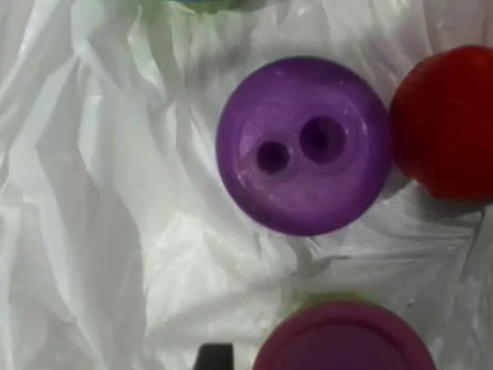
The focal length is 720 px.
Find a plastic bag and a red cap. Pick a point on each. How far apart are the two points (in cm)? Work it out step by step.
Plastic bag: at (75, 259), depth ~ 20.7 cm
Red cap: at (470, 101), depth ~ 19.2 cm
Offset across the image ~ 11.8 cm
Depth offset = 20.7 - 19.2 = 1.5 cm
Distance = sqrt(offset across the image**2 + depth offset**2) = sqrt(11.8**2 + 1.5**2) = 11.9 cm
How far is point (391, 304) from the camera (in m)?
0.234
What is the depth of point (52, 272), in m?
0.205
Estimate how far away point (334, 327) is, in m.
0.191
